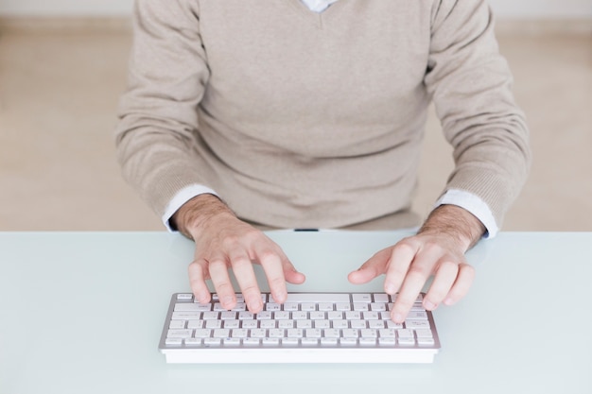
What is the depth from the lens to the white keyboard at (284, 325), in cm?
75.1
